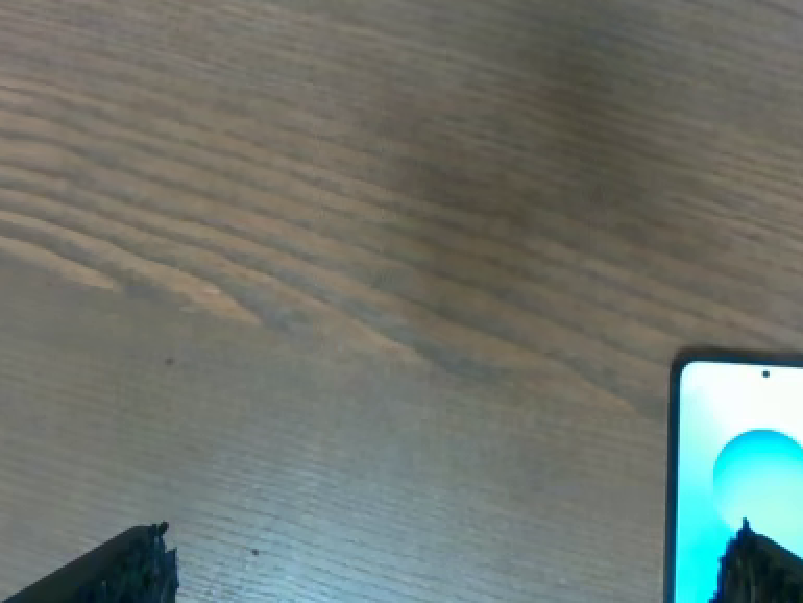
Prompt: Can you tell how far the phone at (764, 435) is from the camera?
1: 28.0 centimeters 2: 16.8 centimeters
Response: 1

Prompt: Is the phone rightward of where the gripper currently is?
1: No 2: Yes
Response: 2

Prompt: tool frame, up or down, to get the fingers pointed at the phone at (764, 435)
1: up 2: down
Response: 2

